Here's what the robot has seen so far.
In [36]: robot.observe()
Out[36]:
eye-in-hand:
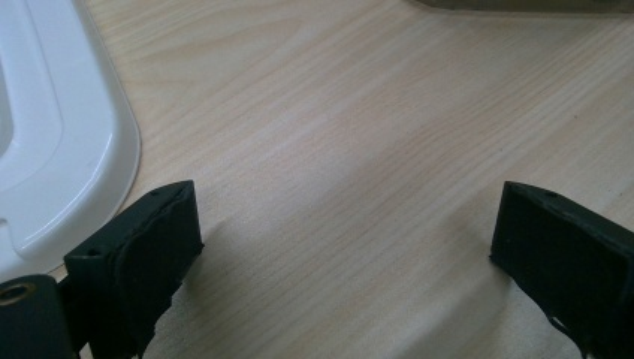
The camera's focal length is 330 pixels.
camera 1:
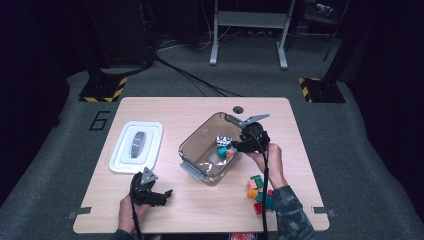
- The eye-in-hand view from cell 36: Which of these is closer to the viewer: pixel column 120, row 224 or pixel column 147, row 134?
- Pixel column 120, row 224 is closest.
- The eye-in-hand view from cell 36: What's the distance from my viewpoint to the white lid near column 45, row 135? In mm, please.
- 113 mm from the camera.
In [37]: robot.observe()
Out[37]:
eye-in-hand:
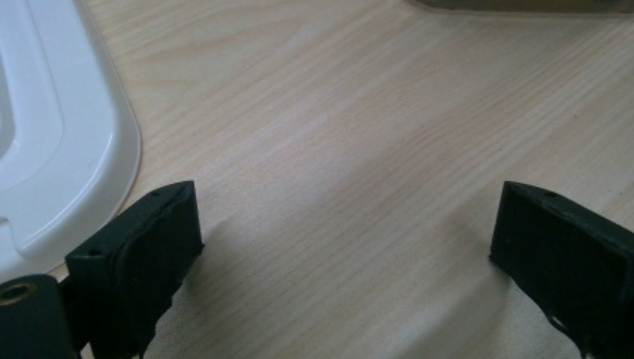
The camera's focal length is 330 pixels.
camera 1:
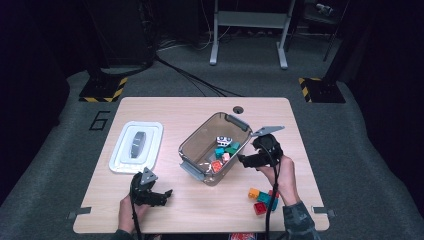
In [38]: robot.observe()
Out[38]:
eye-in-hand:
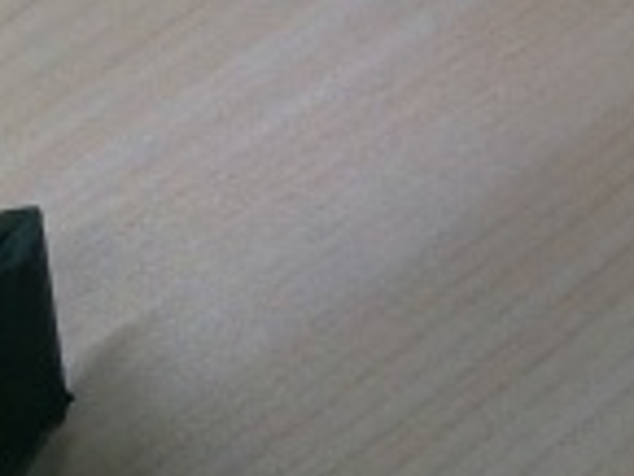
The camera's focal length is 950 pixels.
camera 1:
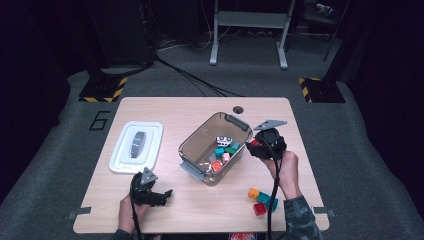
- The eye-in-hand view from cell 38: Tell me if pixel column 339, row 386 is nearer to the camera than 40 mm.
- no
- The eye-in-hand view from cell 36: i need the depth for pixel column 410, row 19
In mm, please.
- Depth: 146 mm.
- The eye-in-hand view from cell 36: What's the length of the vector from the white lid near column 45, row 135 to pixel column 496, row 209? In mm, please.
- I'd say 156 mm.
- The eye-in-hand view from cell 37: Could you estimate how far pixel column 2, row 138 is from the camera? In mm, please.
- 114 mm.
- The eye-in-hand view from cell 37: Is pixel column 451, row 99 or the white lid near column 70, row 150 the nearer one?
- The white lid near column 70, row 150.
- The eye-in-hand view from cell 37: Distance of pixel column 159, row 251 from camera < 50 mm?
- no
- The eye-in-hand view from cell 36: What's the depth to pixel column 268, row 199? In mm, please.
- About 109 mm.
